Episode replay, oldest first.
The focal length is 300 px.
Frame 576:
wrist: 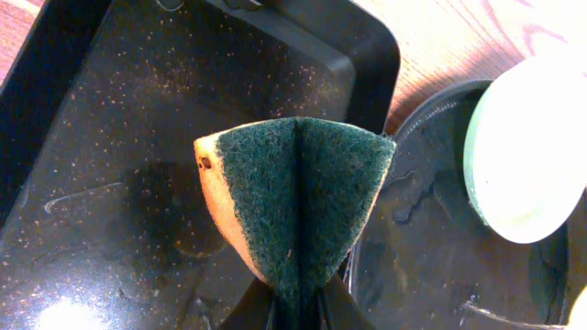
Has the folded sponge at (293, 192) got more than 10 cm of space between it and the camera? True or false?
False.
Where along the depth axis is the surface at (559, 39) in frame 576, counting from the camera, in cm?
Around 39.5 cm.
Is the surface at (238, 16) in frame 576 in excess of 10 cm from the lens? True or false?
True.
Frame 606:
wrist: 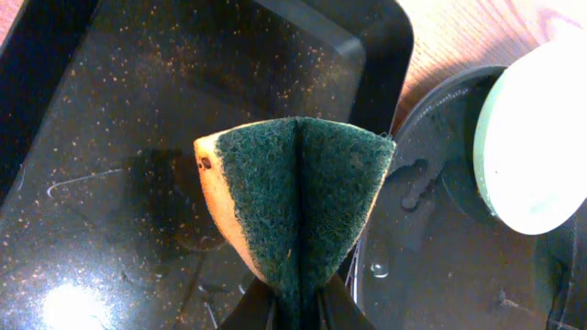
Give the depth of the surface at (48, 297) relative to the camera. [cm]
Around 15.0 cm.
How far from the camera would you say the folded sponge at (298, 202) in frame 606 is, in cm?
Around 7.6 cm.
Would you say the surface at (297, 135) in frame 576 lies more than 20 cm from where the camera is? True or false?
False.
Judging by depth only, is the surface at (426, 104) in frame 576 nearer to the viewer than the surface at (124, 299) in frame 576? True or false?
False.
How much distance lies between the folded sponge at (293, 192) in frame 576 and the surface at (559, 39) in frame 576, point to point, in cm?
Around 50.7 cm.
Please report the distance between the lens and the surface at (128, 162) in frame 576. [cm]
Around 17.1 cm.
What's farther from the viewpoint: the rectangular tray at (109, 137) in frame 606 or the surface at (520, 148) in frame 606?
The surface at (520, 148) in frame 606.
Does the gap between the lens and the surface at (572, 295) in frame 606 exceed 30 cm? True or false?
True.
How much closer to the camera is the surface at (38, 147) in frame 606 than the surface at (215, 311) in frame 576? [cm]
4.1 cm.
